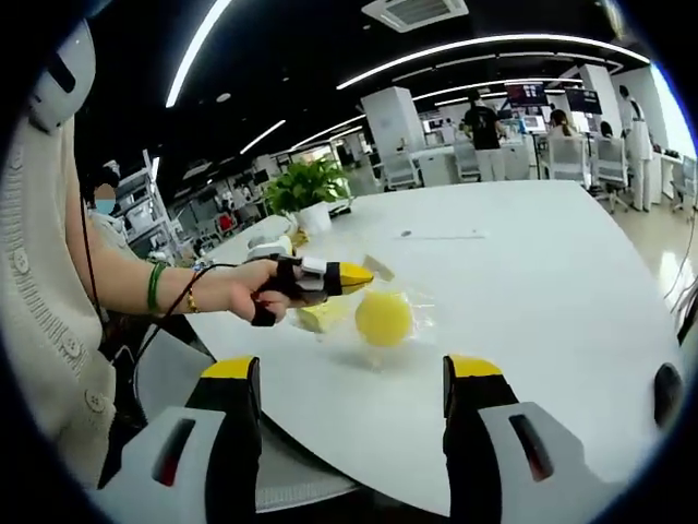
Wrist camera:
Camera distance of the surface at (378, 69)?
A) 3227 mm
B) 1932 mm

A

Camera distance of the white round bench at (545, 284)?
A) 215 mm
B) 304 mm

B

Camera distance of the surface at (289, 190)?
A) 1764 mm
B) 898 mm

B

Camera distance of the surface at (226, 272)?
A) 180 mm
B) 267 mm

B

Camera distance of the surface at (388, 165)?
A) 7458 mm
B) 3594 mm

B

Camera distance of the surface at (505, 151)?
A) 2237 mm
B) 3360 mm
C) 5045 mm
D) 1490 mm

A

